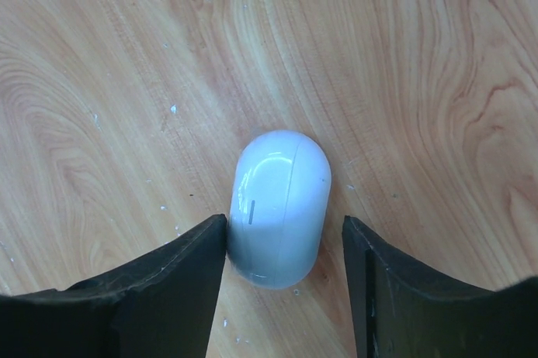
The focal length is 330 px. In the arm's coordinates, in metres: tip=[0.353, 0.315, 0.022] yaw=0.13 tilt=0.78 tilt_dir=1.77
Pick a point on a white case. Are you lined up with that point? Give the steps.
White case: at (281, 204)
Where the gripper would land, going straight down: (283, 224)
Offset right in the picture ~ 0.002 m
Offset up in the picture ~ 0.012 m
Picture right, in the arm's axes = (cos(yaw), sin(yaw)) = (cos(0.13), sin(0.13)) = (0.992, 0.130)
Picture up, in the arm's axes = (-sin(yaw), cos(yaw)) = (-0.130, 0.992)
Move = offset right * picture right + offset up * picture up = 0.002 * (0.992, 0.130) + 0.012 * (-0.130, 0.992) = (0.000, 0.012) m
New position = tip + move = (0.353, 0.315) + (0.000, 0.012) = (0.353, 0.327) m
Distance to move = sqrt(0.000**2 + 0.012**2) = 0.012 m
Lined up (within 0.02 m)? 0.012 < 0.02, so yes
